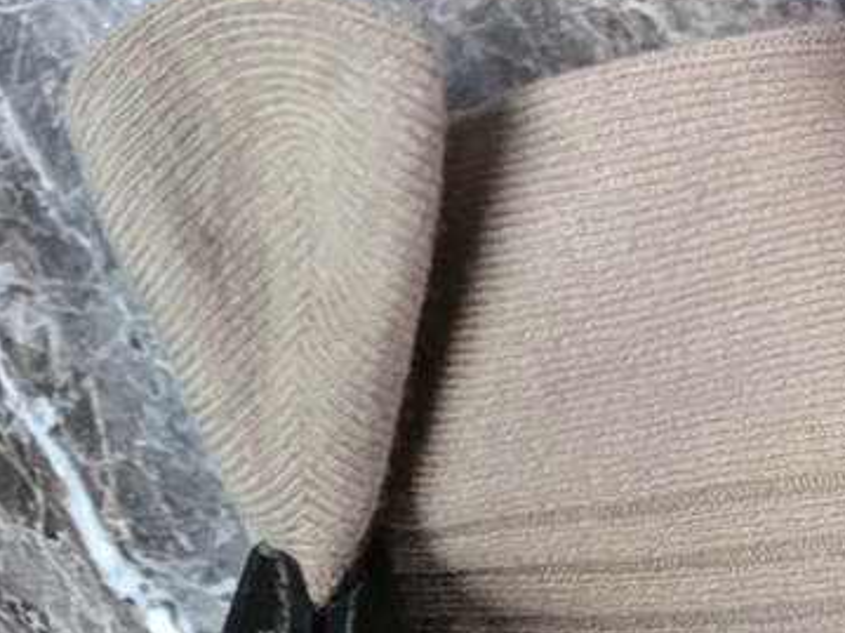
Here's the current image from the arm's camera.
What's the depth to the tan sock at [740, 497], in millimetres? Leave out the unit.
Answer:
67
If I wanted my jaws lined up with the tan sock at [740, 497], how far would I slide sideways, in millimetres? Leave out the unit. Count left as positive.
Answer:
-39
